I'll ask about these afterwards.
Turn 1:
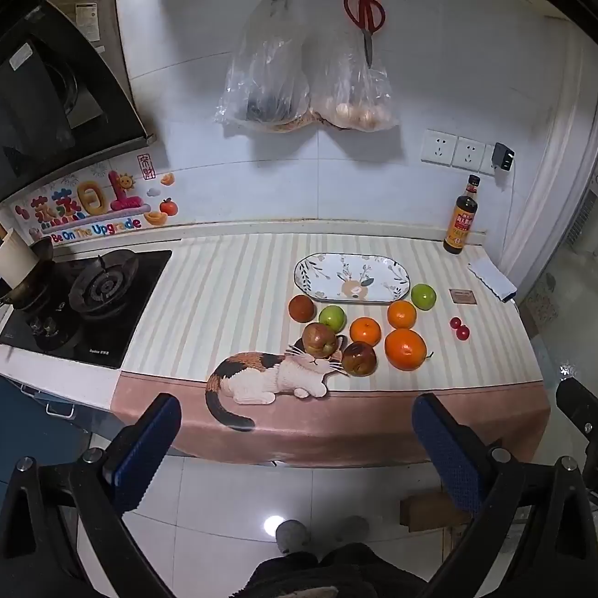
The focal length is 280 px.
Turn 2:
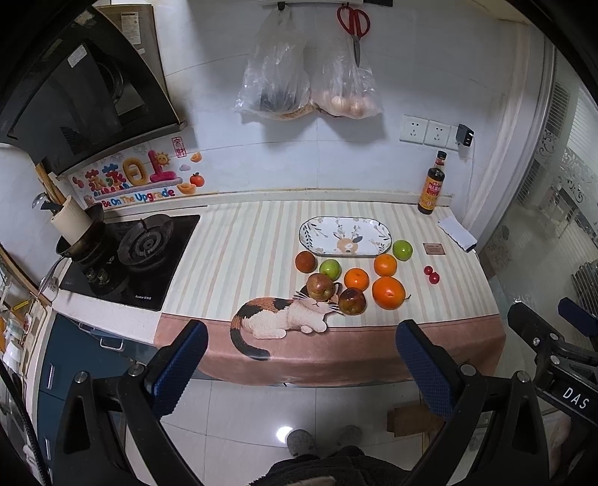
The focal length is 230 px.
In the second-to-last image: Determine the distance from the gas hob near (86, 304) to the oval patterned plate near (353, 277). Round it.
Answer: 72 cm
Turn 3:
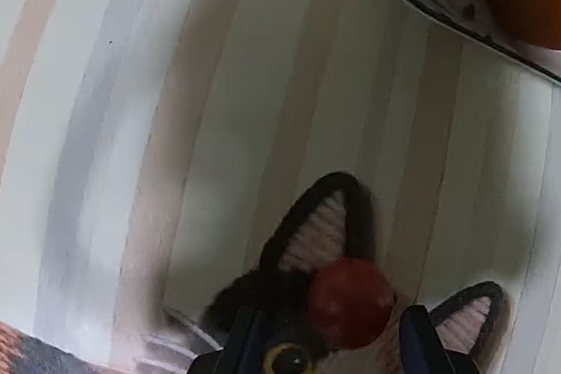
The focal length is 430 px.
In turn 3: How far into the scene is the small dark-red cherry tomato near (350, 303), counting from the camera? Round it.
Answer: 13 cm
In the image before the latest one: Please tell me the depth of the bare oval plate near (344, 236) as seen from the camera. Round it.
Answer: 67 cm
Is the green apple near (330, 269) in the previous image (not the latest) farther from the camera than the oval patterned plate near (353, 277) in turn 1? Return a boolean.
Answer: False
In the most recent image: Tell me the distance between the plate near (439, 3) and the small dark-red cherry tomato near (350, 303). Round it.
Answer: 10 cm
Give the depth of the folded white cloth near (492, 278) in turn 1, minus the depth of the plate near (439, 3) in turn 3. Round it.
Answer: 51 cm
